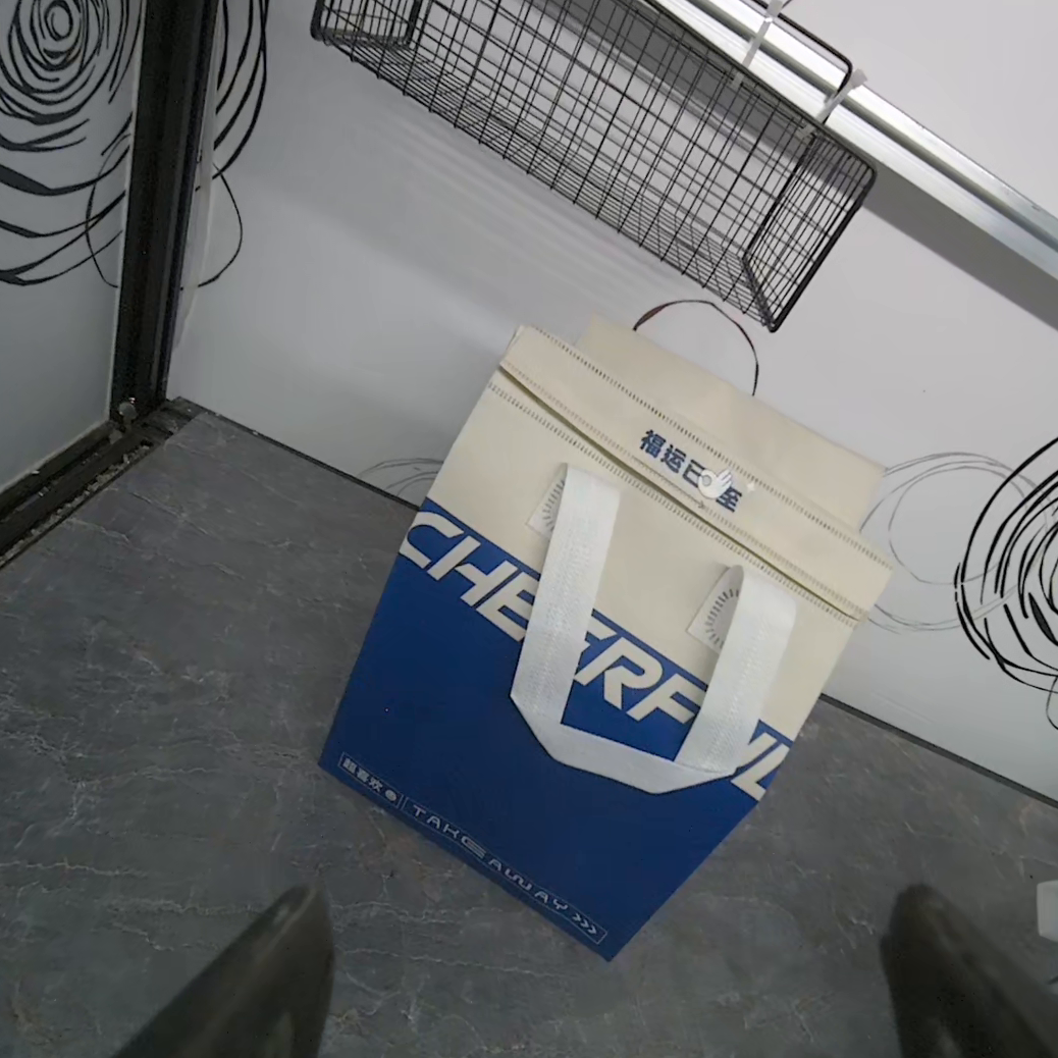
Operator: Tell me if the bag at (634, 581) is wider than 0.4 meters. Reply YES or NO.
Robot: NO
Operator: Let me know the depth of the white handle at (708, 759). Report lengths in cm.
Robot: About 30.1 centimeters from the camera.
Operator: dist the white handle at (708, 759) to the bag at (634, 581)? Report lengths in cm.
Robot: Around 8.1 centimeters.
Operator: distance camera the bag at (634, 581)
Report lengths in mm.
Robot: I'd estimate 302 millimeters.
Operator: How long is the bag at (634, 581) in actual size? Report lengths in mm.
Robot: I make the bag at (634, 581) about 294 millimeters.
